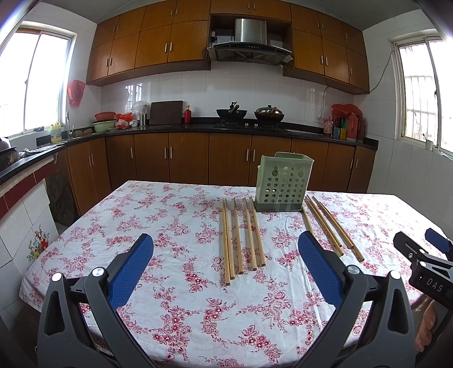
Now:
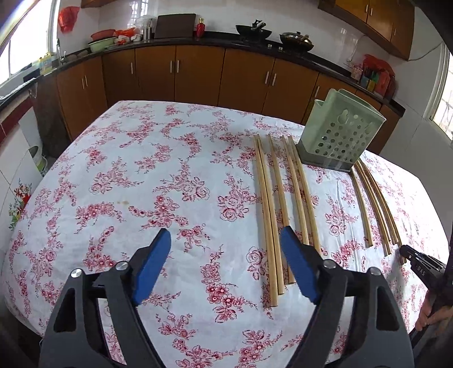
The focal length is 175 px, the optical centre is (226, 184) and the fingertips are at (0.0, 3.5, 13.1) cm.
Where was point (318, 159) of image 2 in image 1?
[269, 207]
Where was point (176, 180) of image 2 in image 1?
[171, 226]
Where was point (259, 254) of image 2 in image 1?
[219, 259]
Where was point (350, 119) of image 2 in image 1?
[281, 171]
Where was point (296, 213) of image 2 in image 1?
[247, 238]
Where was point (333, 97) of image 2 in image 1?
[263, 161]
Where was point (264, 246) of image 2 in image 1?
[223, 255]
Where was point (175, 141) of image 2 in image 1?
[170, 207]
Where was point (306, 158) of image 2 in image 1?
[260, 208]
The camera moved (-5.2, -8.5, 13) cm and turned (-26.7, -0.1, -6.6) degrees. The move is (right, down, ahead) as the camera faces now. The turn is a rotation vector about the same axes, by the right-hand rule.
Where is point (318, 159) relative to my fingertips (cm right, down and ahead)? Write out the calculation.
Same point in image 1: (269, 207)
Lens distortion: too large to triangulate
Depth ~ 27.9 cm
Right of the camera ~ 16.4 cm
Down from the camera ~ -4.3 cm
Offset = (right, down, depth) - fingertips = (16.4, -4.3, 27.9) - (0.0, 3.5, 13.1) = (16.4, -7.8, 14.8) cm
Between the fingers? no
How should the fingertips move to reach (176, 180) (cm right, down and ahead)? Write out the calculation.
Same point in image 1: (171, 226)
Lens distortion: too large to triangulate
Depth ~ 21.8 cm
Right of the camera = (x - centre x) * depth / focal length = (176 - 226) * 21.8 / 175 = -6.2 cm
Down from the camera = (y - centre y) * depth / focal length = (180 - 184) * 21.8 / 175 = -0.5 cm
Offset = (right, down, depth) - fingertips = (-6.2, -0.5, 21.8) - (0.0, 3.5, 13.1) = (-6.2, -4.0, 8.7) cm
Between the fingers? no
